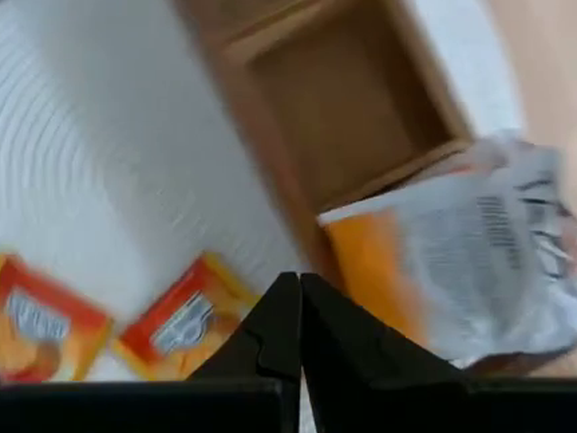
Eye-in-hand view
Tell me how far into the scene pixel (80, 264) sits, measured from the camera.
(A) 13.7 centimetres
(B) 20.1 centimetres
B
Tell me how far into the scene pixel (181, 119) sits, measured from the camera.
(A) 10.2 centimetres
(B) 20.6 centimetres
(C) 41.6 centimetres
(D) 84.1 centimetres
B
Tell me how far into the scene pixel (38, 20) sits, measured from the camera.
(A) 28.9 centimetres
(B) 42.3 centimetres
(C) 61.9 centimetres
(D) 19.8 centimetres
D
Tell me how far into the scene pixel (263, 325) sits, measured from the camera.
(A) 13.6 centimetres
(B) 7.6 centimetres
B
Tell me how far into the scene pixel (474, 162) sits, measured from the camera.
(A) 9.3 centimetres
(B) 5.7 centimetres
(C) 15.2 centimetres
C
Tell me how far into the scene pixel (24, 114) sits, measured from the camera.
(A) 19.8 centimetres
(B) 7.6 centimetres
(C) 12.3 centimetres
A
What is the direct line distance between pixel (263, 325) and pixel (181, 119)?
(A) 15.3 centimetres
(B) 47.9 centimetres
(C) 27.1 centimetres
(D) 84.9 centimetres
A
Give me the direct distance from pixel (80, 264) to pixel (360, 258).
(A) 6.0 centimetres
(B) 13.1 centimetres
B
